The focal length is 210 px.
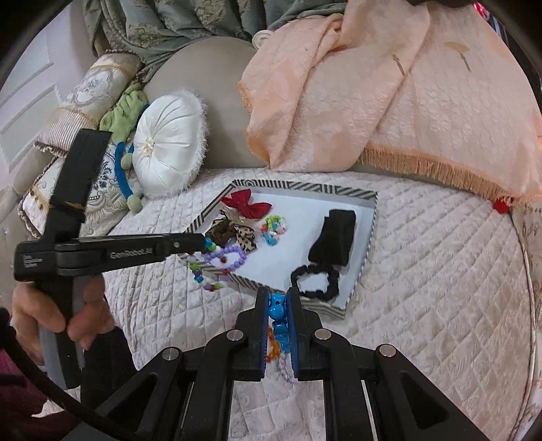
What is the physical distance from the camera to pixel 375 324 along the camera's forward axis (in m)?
0.219

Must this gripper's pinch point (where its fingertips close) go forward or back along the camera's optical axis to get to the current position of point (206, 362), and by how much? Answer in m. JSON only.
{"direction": "back", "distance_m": 0.072}

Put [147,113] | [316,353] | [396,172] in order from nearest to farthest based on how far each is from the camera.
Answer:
[316,353], [396,172], [147,113]

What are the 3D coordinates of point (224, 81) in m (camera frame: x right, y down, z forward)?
(-0.143, -0.473, 0.478)

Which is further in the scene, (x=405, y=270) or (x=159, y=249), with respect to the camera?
(x=405, y=270)

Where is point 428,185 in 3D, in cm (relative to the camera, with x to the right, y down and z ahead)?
(34.4, -12.2, 35.5)

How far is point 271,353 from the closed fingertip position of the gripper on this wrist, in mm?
134

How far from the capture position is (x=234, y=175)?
2.012 feet

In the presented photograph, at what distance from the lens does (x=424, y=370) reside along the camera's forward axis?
15.5 centimetres

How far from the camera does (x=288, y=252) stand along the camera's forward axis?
0.334 meters

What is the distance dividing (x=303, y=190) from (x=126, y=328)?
450 mm

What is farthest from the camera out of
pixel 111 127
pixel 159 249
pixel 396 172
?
pixel 111 127

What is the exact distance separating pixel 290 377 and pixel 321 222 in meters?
0.255

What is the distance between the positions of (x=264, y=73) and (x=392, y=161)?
377mm

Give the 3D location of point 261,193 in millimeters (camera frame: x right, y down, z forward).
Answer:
(-25, -109, 471)

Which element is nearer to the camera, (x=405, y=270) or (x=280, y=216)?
(x=405, y=270)

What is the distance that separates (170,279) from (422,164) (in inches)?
22.12

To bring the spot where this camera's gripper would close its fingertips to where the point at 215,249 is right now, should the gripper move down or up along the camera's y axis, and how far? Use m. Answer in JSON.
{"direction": "up", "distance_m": 0.028}

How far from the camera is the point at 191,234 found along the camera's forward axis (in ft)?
0.637

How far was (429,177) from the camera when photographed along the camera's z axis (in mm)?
350

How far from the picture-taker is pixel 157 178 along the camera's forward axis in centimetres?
57.9

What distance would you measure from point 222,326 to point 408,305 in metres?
0.252

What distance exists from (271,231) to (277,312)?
0.845ft

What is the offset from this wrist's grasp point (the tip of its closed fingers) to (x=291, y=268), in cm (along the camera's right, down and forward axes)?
(2.7, 0.5, 18.0)

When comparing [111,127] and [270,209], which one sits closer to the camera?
[270,209]

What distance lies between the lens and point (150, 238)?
127mm

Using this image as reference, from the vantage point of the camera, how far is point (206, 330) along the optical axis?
0.885 ft
